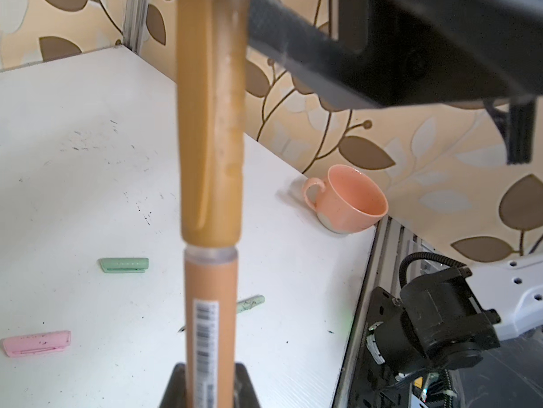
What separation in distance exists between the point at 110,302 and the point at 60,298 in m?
0.053

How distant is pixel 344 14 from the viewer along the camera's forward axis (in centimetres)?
10.3

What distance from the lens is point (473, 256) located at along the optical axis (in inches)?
27.26

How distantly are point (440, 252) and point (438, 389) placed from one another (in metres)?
0.312

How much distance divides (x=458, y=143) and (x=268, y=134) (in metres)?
0.358

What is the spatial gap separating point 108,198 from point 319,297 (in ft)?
1.125

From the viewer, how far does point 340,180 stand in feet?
1.934

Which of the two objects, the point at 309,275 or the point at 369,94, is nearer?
the point at 369,94

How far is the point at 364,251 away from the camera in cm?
59.2

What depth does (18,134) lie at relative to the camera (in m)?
0.386

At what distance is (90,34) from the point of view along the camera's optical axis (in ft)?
2.010

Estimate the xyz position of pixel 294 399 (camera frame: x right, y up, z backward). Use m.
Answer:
(0.024, -0.212, -0.353)

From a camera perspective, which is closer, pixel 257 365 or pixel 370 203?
pixel 257 365

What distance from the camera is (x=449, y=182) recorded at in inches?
25.35

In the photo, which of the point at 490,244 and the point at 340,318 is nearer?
the point at 340,318

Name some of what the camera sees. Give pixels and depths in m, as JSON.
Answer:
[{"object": "brown cap", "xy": [211, 106], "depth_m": 0.052}, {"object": "peach cup", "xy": [347, 206], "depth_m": 0.523}, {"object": "brown-orange pen", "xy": [209, 315], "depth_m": 0.060}]

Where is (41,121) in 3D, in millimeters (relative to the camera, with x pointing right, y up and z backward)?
(-374, 128, -422)

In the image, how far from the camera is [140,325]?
0.313 meters
